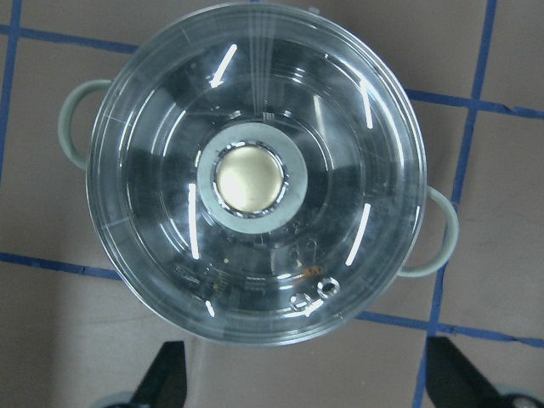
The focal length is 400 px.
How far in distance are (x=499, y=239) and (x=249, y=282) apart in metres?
0.274

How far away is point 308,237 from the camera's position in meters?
0.361

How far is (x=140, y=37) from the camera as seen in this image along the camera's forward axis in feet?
1.340

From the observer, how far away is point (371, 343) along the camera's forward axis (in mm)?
427

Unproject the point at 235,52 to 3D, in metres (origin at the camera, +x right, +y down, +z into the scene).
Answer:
(-0.030, -0.116, 0.303)

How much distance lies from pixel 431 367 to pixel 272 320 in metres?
0.165

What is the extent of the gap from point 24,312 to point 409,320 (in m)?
0.419

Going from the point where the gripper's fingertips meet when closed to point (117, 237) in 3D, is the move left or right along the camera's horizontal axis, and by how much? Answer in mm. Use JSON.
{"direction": "left", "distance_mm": 126}

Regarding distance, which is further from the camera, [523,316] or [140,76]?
[523,316]

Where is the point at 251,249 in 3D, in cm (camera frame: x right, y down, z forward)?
(-2.0, 4.1, 35.2)

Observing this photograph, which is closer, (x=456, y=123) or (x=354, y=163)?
(x=354, y=163)

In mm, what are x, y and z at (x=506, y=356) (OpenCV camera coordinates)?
(251, 165, 425)

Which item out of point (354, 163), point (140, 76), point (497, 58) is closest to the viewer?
point (140, 76)

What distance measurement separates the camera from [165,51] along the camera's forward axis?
27.8 centimetres

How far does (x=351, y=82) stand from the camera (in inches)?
11.71

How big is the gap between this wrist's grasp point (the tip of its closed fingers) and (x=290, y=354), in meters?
0.290

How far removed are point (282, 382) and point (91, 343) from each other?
214mm

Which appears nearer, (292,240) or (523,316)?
(292,240)

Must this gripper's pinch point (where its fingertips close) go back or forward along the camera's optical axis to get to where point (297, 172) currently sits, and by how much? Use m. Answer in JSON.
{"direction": "forward", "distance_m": 0.087}

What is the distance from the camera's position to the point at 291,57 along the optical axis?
0.308m

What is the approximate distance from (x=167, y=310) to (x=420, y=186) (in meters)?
0.203

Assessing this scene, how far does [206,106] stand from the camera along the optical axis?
347 millimetres

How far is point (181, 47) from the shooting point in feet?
0.918

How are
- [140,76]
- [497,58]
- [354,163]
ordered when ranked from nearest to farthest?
[140,76] → [354,163] → [497,58]

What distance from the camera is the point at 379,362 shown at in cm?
42.8

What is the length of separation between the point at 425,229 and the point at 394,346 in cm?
13.0

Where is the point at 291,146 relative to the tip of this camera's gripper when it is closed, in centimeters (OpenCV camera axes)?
(0.0, -9.4, 8.7)
